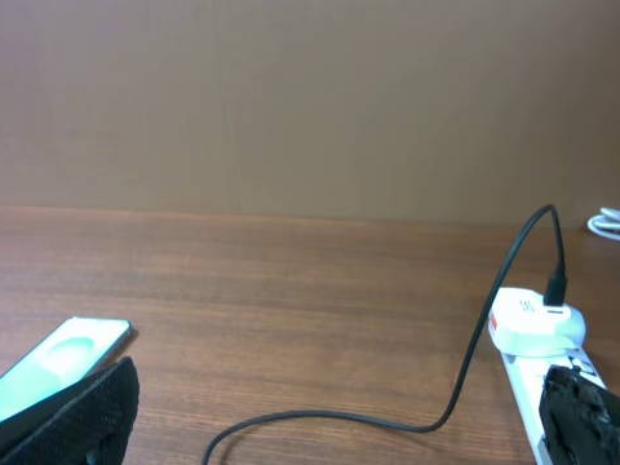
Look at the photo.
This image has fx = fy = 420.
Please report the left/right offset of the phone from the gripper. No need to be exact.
It comes to 232 millimeters to the left.
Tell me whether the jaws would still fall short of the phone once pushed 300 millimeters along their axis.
Nope
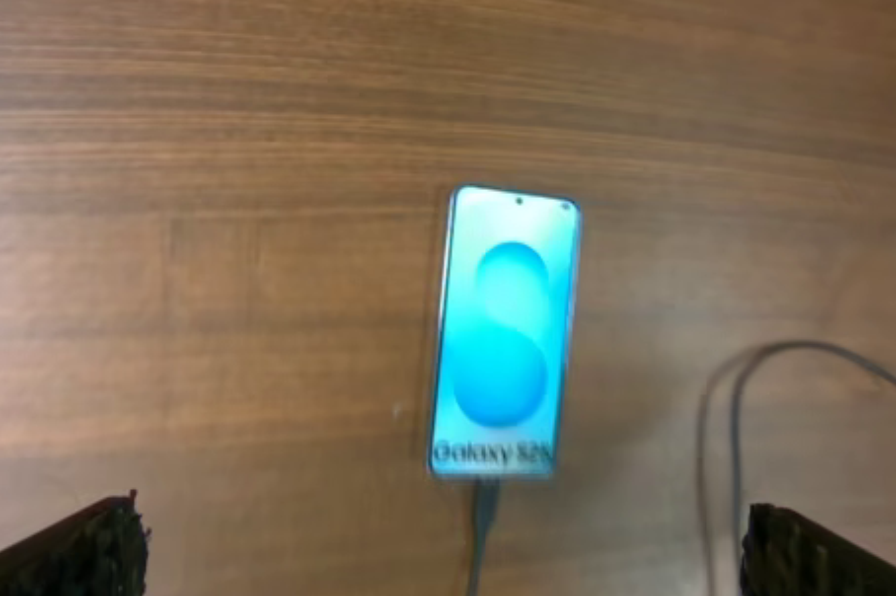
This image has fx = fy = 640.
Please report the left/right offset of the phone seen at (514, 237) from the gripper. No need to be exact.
It comes to 30 millimeters to the right.
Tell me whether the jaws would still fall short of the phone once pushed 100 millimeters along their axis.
Yep
